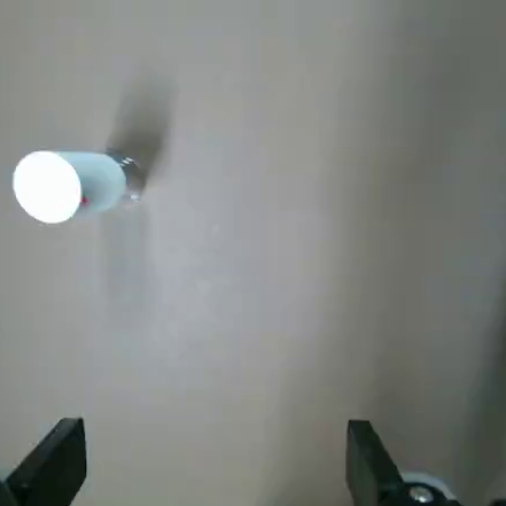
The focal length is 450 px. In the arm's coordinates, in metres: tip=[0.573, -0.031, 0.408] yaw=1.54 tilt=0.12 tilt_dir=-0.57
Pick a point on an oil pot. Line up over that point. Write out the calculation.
Oil pot: pixel (62, 186)
Where the gripper would land: (262, 247)
Offset right in the picture ≈ -0.161 m
Offset up in the picture ≈ 0.078 m
Picture right, in the arm's axes = (cos(yaw), sin(yaw)) = (cos(1.54), sin(1.54)) = (0.031, 1.000)
Picture up, in the arm's axes = (-sin(yaw), cos(yaw)) = (-1.000, 0.031)
Move = offset right · picture right + offset up · picture up = -0.161 · (0.031, 1.000) + 0.078 · (-1.000, 0.031) = (-0.083, -0.159) m
New position = tip + move = (0.573, -0.031) + (-0.083, -0.159) = (0.490, -0.190) m
Distance to move = √((-0.083)² + (-0.159)²) = 0.179 m
Already lined up (within 0.02 m)? 0.179 ≥ 0.02, so no
